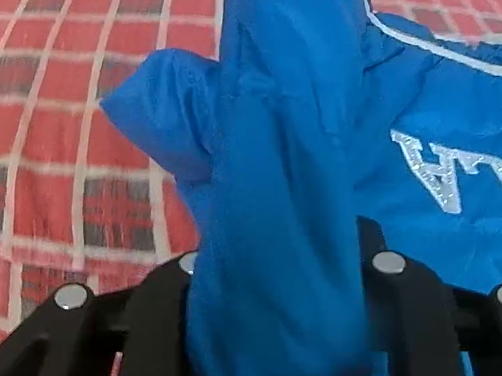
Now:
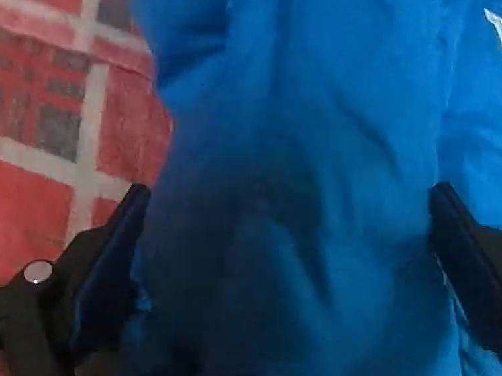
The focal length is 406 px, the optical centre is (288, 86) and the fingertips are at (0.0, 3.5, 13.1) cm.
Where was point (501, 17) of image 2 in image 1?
[409, 135]
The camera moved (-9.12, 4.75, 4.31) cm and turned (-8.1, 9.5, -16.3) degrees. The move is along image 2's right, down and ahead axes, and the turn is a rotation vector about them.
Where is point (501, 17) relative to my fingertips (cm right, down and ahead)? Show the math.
Same point in image 1: (409, 135)
Lens distortion: too large to triangulate
Depth by eye ≈ 17.8 cm
Right of the camera ≈ 10.5 cm
Down from the camera ≈ -3.4 cm
From the fingertips = (right, down, depth) − fingertips = (10.5, -3.4, 17.8) − (0.0, 3.5, 13.1) = (10.5, -6.9, 4.7) cm
Is that point where the fingertips would close? no
